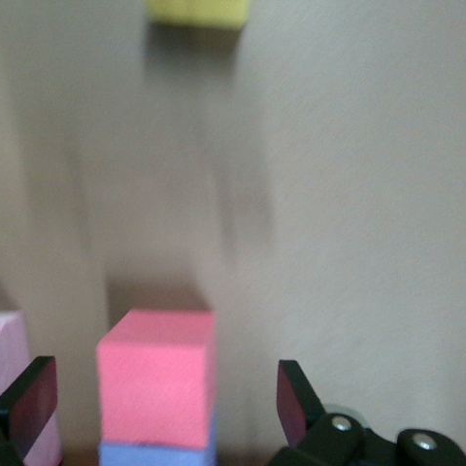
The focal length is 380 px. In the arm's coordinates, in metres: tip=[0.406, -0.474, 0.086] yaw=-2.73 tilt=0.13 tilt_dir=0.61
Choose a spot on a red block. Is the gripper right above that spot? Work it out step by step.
Red block: at (157, 374)
Where the gripper would land: (176, 358)
Gap right in the picture ~ -0.009 m
Gap up in the picture ~ -0.008 m
Picture right, in the arm's axes = (cos(yaw), sin(yaw)) = (cos(-2.73), sin(-2.73)) = (-0.916, -0.400)
Picture up, in the arm's axes = (-sin(yaw), cos(yaw)) = (0.400, -0.916)
Move = gap right * picture right + gap up * picture up = -0.009 * (-0.916, -0.400) + (-0.008) * (0.400, -0.916) = (0.005, 0.011) m
Target = tip + move = (0.406, -0.474) + (0.005, 0.011) = (0.411, -0.463) m
Length of the move = sqrt(0.005**2 + 0.011**2) = 0.012 m
Lined up (within 0.02 m)? 0.012 < 0.02, so yes
